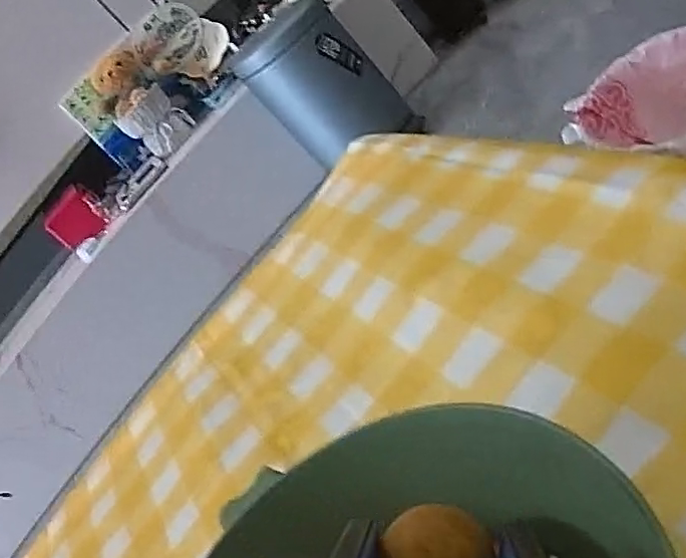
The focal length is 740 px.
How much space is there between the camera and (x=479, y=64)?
69.66 inches

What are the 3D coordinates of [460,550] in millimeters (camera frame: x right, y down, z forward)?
(20, 46, 123)

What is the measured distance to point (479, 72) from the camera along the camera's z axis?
1.735 m

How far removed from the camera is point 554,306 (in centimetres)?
34.9

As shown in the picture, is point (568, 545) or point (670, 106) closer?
point (568, 545)

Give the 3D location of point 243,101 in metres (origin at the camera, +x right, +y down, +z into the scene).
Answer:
(-0.239, -0.416, 1.735)

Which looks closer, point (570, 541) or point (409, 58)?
point (570, 541)

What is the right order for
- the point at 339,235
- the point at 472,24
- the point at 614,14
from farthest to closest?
the point at 472,24 → the point at 614,14 → the point at 339,235

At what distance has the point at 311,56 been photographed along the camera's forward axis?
5.050ft

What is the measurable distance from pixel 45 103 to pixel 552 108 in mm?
1249

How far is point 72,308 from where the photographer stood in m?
1.699

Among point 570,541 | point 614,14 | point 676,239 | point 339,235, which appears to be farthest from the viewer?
point 614,14

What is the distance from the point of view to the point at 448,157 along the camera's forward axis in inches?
21.19

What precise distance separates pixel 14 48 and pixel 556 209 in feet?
5.743

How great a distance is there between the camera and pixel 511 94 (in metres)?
1.543

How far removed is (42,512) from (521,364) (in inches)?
67.90

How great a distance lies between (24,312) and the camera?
1.905m

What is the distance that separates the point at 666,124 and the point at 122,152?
56.51 inches

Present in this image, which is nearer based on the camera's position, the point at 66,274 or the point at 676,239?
the point at 676,239

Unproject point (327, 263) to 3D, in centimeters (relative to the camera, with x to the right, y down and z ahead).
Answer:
(-1.1, -1.1, 54.6)

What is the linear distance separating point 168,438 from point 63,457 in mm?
1364

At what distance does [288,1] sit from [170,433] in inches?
59.15

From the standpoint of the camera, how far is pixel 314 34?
1.537 metres
